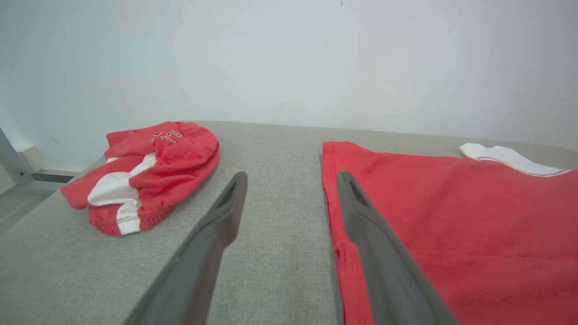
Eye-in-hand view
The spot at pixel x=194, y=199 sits 25.6 cm from the camera.
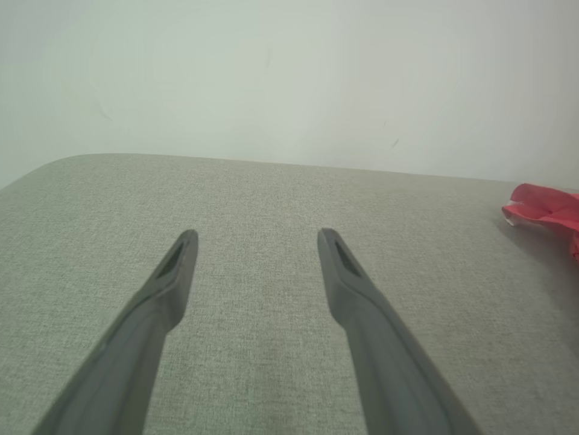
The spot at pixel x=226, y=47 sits 50.3 cm from the camera.
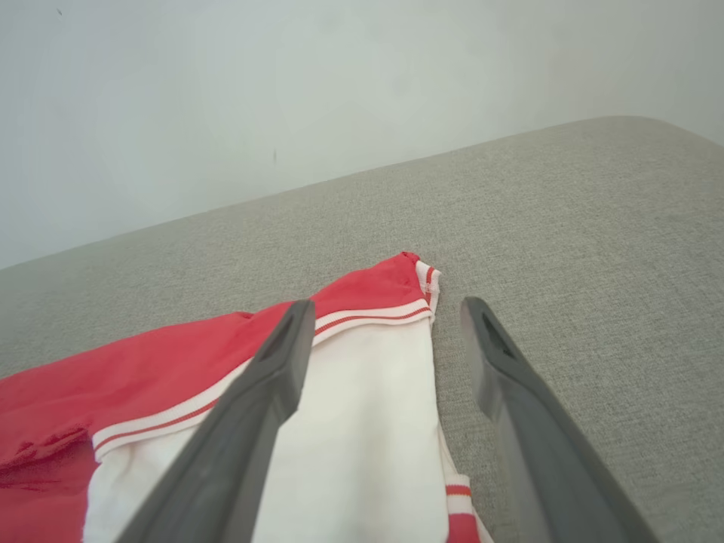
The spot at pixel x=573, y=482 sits 5.5 cm from the camera.
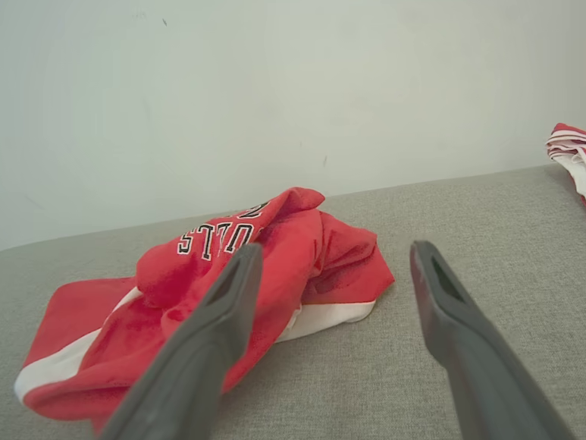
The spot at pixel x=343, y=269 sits 25.3 cm from the camera.
